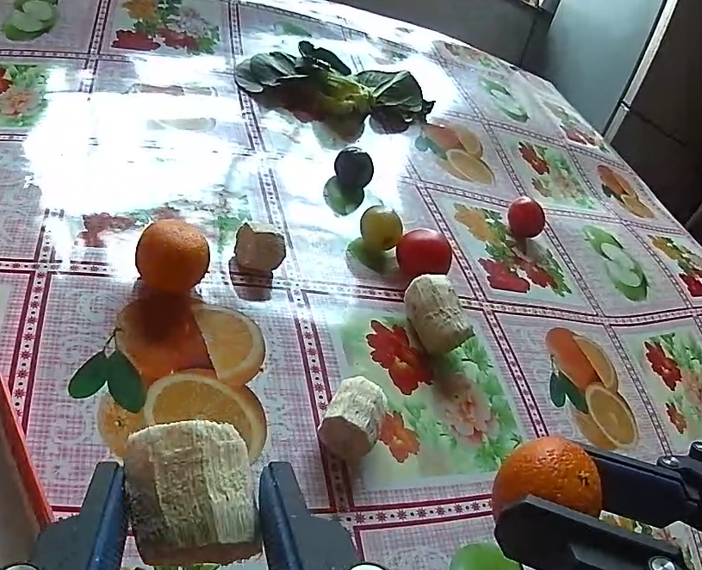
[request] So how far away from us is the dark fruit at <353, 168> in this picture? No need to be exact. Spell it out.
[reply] Thirty-five centimetres
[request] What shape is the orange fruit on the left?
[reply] Round, like a ball
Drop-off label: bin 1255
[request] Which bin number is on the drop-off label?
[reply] Bin 1255
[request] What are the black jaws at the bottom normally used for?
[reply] Gripping and picking up objects
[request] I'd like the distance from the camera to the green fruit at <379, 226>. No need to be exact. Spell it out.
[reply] Thirty-one centimetres
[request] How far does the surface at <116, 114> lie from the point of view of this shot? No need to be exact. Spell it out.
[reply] Thirty-three centimetres
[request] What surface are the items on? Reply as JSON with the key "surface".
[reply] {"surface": "table with a patterned tablecloth"}
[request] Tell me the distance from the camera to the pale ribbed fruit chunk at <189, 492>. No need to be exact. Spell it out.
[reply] Ten centimetres
